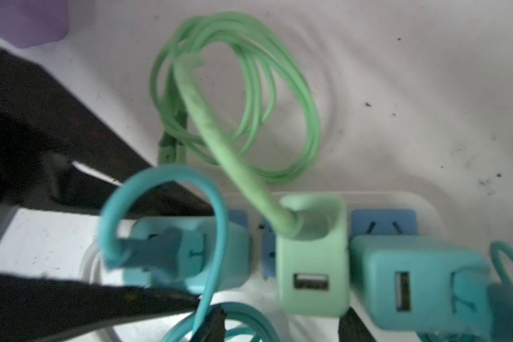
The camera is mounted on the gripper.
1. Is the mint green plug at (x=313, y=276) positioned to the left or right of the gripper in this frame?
Right.
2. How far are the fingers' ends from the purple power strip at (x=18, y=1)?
24.8 centimetres.
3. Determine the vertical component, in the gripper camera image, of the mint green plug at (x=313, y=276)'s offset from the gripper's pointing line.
Up: 2.3 centimetres.
